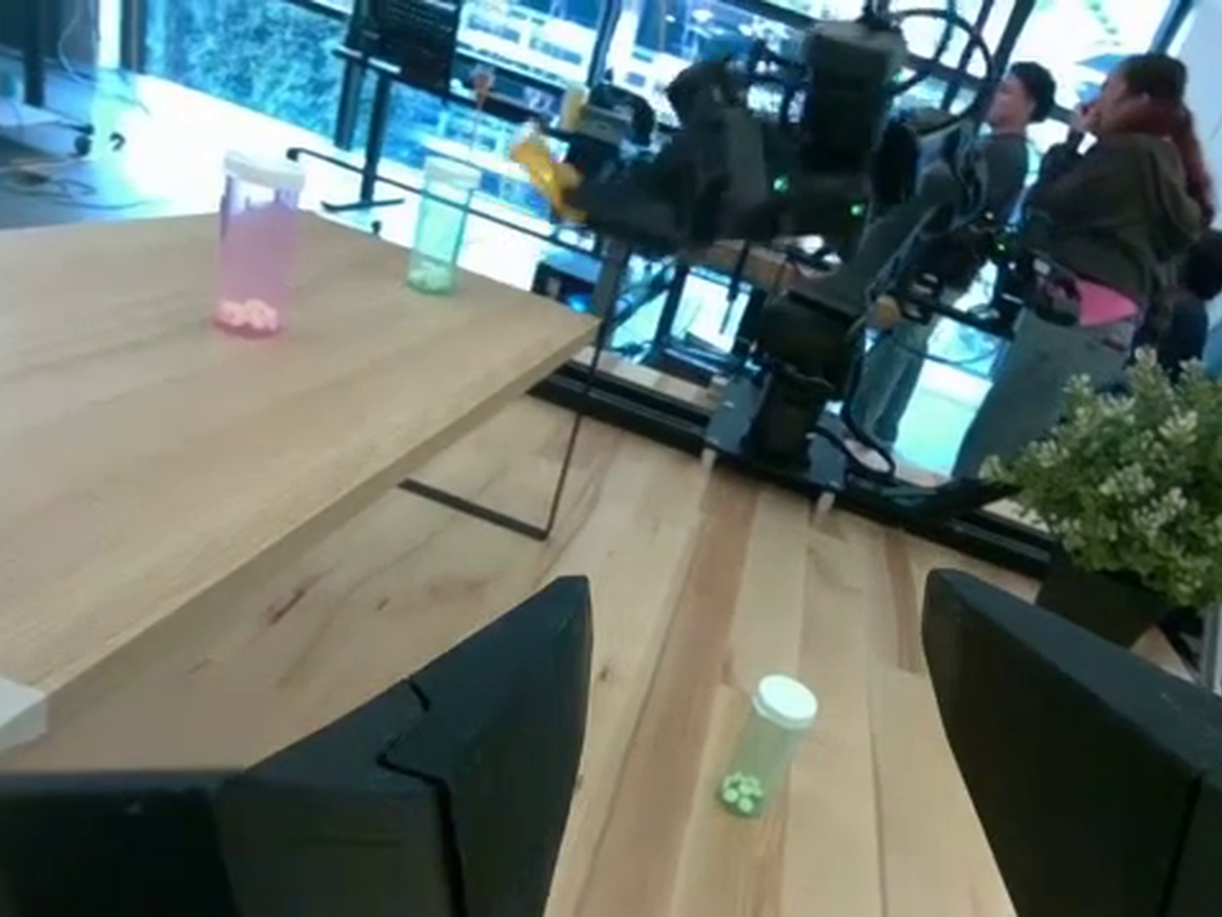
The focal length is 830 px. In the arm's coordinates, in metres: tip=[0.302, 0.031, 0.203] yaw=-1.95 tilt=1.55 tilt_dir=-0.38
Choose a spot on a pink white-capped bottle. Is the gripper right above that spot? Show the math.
Pink white-capped bottle: pixel (260, 179)
Going straight down, the gripper lands: below the image
Offset right in the image ≈ -0.163 m
Offset up in the image ≈ 0.202 m
Image right, in the arm's axes = (cos(yaw), sin(yaw)) = (cos(-1.95), sin(-1.95)) = (-0.370, -0.929)
Image up, in the arm's axes = (-sin(yaw), cos(yaw)) = (0.929, -0.370)
Move = offset right × image right + offset up × image up = -0.163 × (-0.370, -0.929) + 0.202 × (0.929, -0.370) = (0.248, 0.077) m
Target = tip + move = (0.302, 0.031) + (0.248, 0.077) = (0.550, 0.108) m
Distance to move = √(0.248² + 0.077²) = 0.260 m
Lined up (within 0.02 m)? 0.260 ≥ 0.02, so no
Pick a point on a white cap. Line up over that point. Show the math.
White cap: pixel (787, 704)
Going straight down, the gripper lands: below the image
Offset right in the image ≈ 0.084 m
Offset up in the image ≈ 0.196 m
Image right, in the arm's axes = (cos(yaw), sin(yaw)) = (cos(-1.95), sin(-1.95)) = (-0.370, -0.929)
Image up, in the arm's axes = (-sin(yaw), cos(yaw)) = (0.929, -0.370)
Move = offset right × image right + offset up × image up = 0.084 × (-0.370, -0.929) + 0.196 × (0.929, -0.370) = (0.151, -0.151) m
Target = tip + move = (0.302, 0.031) + (0.151, -0.151) = (0.453, -0.120) m
Distance to move = √(0.151² + (-0.151)²) = 0.214 m
Lined up before moving (within 0.02 m)? 0.214 ≥ 0.02, so no
